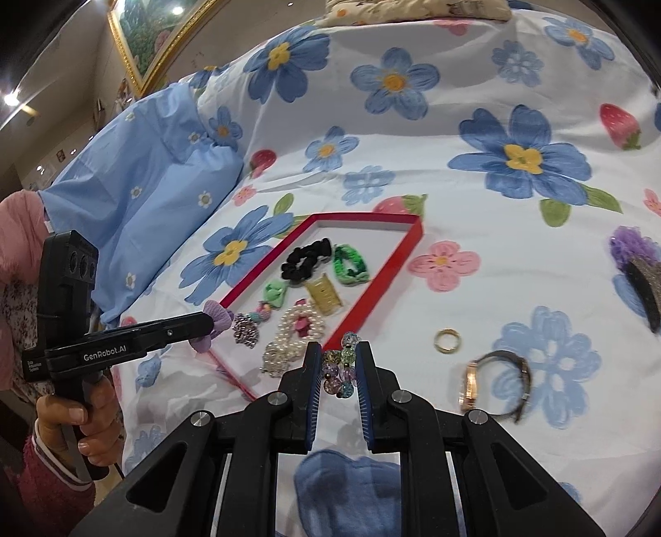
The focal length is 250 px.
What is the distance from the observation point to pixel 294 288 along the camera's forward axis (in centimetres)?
35.0

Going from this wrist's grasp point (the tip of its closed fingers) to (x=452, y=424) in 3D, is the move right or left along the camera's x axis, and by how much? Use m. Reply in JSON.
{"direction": "right", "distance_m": 0.036}

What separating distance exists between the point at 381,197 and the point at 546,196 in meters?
0.282

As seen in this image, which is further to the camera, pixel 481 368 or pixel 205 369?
pixel 205 369

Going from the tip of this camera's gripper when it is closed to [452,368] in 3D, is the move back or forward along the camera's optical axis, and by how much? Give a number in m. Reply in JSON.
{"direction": "forward", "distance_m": 0.059}

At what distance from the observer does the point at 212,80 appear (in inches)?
23.56

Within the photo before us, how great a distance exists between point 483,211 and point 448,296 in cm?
15.3

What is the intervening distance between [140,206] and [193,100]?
440mm

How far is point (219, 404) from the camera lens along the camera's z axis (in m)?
0.207

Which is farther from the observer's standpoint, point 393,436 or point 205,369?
point 205,369

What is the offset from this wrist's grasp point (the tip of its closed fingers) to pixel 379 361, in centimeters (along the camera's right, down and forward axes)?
(3.8, 3.4, 9.1)

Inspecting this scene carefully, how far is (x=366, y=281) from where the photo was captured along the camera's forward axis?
303 mm

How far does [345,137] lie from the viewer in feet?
1.704

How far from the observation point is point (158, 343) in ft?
0.475

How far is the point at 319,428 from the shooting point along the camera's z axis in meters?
0.188

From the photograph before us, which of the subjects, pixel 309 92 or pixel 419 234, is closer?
pixel 419 234

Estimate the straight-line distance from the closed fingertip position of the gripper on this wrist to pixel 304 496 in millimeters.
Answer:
113

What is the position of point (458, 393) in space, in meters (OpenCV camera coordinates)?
(0.097, 0.087, 0.171)

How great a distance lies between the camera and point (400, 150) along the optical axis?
0.456 meters

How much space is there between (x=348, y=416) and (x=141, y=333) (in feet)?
0.554

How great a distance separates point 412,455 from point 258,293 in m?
0.347

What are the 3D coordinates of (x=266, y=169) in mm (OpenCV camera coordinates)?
(-197, -324, 655)

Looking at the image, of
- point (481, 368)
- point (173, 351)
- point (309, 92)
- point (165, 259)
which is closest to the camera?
point (481, 368)

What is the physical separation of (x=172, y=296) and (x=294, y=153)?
1.537 feet

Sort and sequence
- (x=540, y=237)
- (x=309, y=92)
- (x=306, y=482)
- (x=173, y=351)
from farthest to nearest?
(x=309, y=92)
(x=173, y=351)
(x=540, y=237)
(x=306, y=482)

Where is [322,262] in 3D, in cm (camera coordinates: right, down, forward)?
(-1.9, -3.1, 37.0)

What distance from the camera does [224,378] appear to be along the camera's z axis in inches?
9.70
